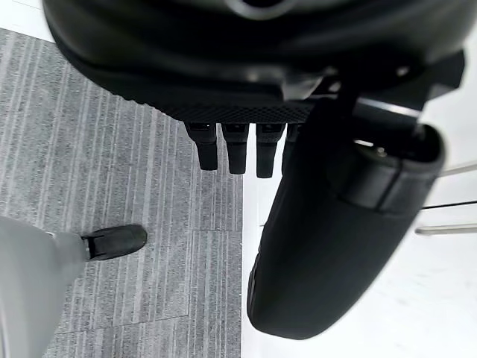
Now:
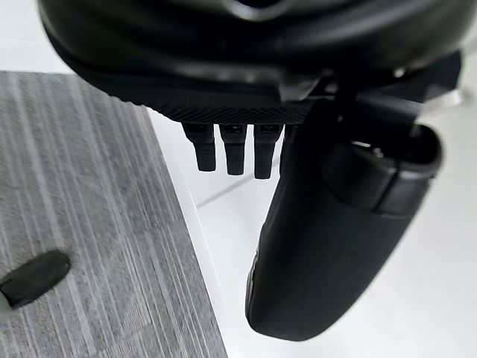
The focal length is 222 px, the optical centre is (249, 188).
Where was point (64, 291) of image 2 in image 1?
[134, 259]
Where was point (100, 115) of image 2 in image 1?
hidden
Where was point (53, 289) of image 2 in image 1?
[127, 254]
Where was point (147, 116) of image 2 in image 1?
hidden
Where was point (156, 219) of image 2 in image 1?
[220, 224]
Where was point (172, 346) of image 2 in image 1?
[197, 344]
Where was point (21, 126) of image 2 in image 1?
[149, 118]
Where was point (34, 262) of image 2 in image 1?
[122, 228]
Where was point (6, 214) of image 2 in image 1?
[117, 182]
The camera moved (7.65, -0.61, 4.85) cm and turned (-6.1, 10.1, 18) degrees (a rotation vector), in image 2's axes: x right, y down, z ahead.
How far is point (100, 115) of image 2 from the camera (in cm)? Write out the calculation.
In image 1: hidden, so can't triangulate
Depth ≈ 58.8 cm
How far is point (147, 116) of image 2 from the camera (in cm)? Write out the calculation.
In image 1: hidden, so can't triangulate
Depth ≈ 66.1 cm
